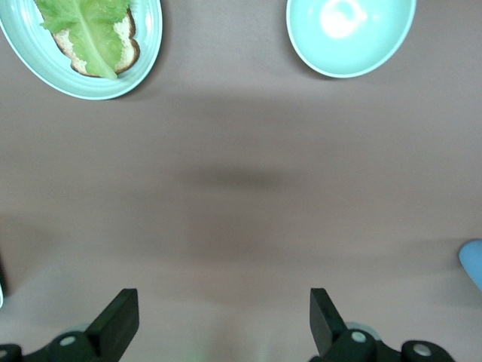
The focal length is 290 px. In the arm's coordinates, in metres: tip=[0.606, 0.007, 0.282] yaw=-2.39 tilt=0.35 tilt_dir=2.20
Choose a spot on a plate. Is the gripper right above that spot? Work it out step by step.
Plate: pixel (343, 38)
Where the gripper would land: (243, 143)
Offset right in the image ≈ 0.128 m
Offset up in the image ≈ 0.135 m
Image right, in the arm's axes = (cos(yaw), sin(yaw)) = (cos(-2.39), sin(-2.39)) = (-0.731, -0.683)
Image up, in the arm's axes = (-sin(yaw), cos(yaw)) = (0.683, -0.731)
Move = offset right × image right + offset up × image up = 0.128 × (-0.731, -0.683) + 0.135 × (0.683, -0.731) = (-0.001, -0.186) m
Goal = tip + move = (0.606, 0.007) + (-0.001, -0.186) = (0.605, -0.179) m
Length of the move = √((-0.001)² + (-0.186)²) = 0.186 m
Lined up (within 0.02 m)? 0.186 ≥ 0.02, so no
